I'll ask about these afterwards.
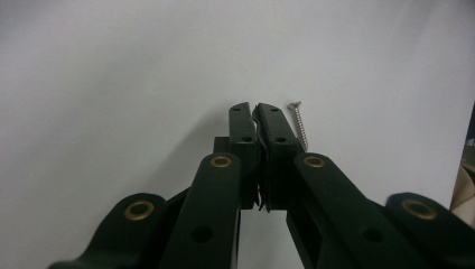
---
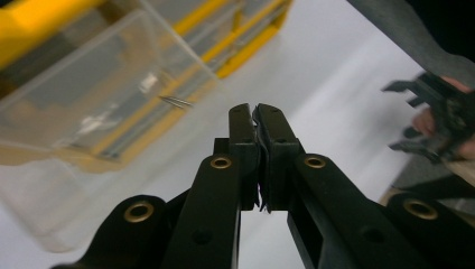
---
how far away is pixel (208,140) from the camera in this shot approx. 42.8 centimetres
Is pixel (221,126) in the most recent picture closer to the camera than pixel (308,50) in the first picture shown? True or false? false
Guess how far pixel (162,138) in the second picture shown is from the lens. approx. 41.9 centimetres
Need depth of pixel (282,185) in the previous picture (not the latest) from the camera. approx. 8.4 centimetres
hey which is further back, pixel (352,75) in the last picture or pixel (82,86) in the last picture pixel (352,75) in the last picture
